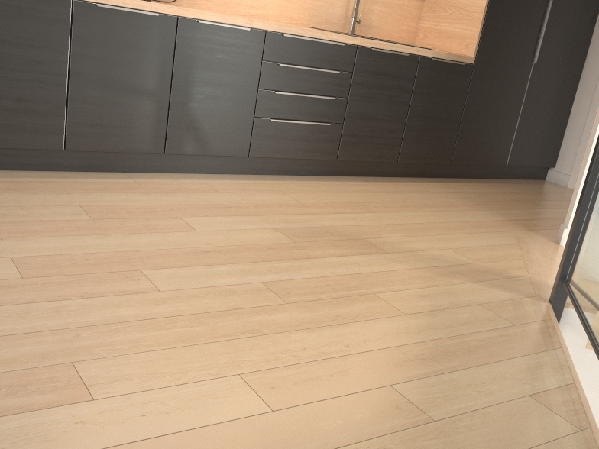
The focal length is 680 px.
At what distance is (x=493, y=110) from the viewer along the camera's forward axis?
4.78m

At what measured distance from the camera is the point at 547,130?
5189 mm

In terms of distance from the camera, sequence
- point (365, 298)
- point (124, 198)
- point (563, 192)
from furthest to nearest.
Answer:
point (563, 192)
point (124, 198)
point (365, 298)

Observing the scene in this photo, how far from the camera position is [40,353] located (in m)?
1.72

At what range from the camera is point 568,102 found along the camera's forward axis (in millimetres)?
5211

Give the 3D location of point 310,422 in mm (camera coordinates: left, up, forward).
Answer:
(-27, -474, 1607)

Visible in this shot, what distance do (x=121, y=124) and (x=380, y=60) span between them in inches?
63.7

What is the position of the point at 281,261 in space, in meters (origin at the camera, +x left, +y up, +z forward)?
(0.07, -0.14, 2.64)

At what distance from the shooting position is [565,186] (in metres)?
5.31

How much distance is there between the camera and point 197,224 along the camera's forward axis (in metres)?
2.90

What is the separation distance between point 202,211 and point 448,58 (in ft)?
7.14

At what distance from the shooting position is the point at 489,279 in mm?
2838

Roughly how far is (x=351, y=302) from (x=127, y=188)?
1411mm

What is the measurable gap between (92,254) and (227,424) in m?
1.08

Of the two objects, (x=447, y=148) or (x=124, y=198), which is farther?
(x=447, y=148)

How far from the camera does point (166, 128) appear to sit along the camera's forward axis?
139 inches

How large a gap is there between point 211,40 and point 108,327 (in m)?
2.00

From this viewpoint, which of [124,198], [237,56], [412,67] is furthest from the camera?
[412,67]

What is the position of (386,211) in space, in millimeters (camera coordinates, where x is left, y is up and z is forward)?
(-473, 72, 3651)

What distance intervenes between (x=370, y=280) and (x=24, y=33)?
1855 mm

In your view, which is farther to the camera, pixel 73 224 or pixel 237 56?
pixel 237 56

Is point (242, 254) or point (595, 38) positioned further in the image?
point (595, 38)

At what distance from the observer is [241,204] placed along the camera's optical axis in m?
3.31
